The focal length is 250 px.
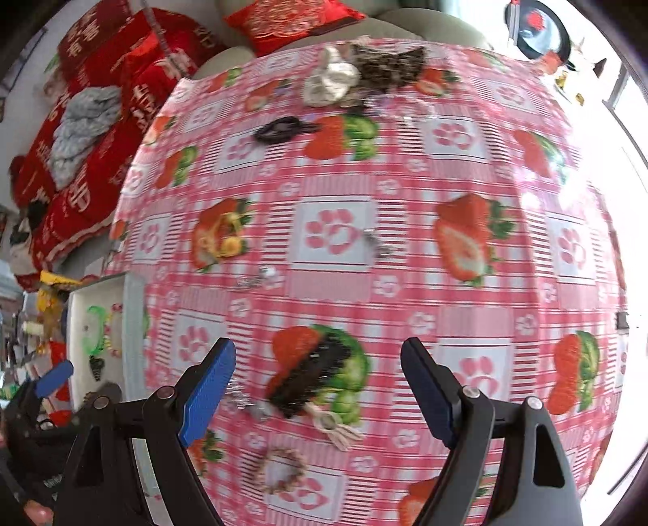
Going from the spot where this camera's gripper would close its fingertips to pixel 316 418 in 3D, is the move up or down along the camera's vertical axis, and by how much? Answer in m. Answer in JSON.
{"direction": "down", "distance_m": 0.077}

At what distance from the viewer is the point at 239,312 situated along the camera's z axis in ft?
0.72

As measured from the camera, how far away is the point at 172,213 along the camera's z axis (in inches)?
11.20

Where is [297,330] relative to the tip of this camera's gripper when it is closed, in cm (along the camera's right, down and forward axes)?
(-1.8, 0.9, 7.3)

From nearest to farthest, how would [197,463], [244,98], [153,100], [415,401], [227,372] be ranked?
[227,372], [415,401], [197,463], [244,98], [153,100]

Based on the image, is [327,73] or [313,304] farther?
[327,73]

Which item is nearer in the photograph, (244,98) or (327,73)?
(327,73)

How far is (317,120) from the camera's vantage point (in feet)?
0.85

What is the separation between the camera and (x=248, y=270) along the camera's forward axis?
8.99 inches

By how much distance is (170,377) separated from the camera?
224 millimetres

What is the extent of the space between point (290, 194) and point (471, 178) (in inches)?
7.18

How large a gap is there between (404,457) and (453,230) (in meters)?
0.19

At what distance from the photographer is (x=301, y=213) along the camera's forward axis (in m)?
0.23

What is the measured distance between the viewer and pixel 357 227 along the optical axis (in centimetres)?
21.2

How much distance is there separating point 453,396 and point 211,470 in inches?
10.17

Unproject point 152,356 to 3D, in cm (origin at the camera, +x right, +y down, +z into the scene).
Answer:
(-19.6, 9.5, 23.8)

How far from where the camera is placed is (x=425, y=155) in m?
0.21

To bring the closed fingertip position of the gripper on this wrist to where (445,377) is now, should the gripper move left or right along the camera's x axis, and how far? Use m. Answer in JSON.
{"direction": "right", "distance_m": 0.045}

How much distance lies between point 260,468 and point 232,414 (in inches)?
2.34

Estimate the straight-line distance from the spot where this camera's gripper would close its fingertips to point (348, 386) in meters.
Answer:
0.07

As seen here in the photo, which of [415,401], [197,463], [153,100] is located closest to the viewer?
[415,401]

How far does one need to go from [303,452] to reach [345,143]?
0.995 feet

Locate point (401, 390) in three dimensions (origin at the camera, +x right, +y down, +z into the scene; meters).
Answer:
(0.064, 0.087, 0.169)

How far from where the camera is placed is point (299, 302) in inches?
8.19

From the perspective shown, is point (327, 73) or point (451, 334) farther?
point (327, 73)

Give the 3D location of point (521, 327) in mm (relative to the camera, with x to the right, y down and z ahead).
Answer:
(168, 43, 151)

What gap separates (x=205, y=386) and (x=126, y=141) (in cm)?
117.4
